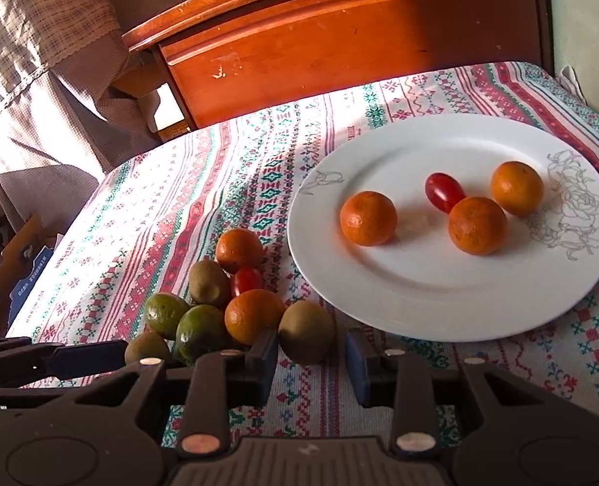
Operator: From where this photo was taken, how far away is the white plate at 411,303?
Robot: 0.163 m.
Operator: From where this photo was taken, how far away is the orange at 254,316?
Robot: 0.171 m.
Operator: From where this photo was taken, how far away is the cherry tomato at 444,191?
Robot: 0.198 m.
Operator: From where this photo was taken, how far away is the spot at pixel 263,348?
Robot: 0.113 m.
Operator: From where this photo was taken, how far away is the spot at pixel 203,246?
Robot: 0.265 m.
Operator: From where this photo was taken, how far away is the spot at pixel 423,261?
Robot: 0.185 m.
